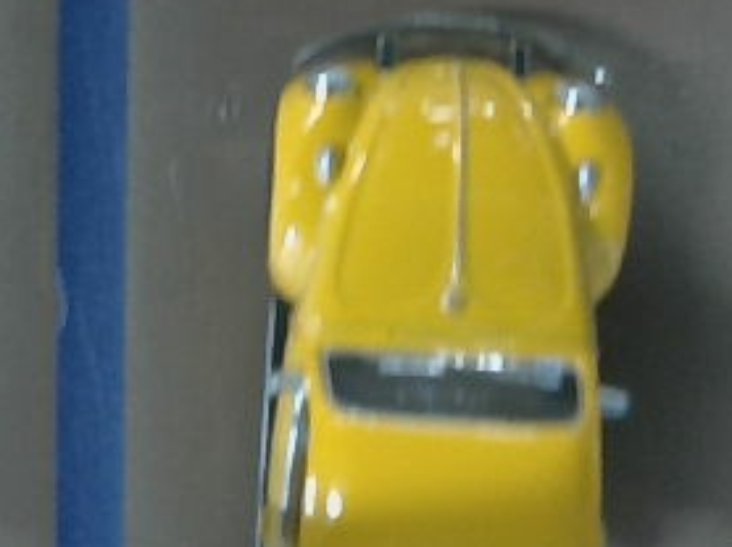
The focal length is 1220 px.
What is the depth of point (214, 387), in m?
0.18
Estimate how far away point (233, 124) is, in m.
0.18
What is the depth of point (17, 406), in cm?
18.2
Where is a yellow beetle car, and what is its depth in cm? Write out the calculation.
Position in the image: (451, 151)
Opposite edges: (266, 405), (602, 426)
Size in pixels = √((602 - 266)² + (426 - 405)²) = 337 px
True size ≈ 4.1 cm
Distance = focal length × true size / size in pixels = 1220 × 4.1 / 337 = 14.8 cm
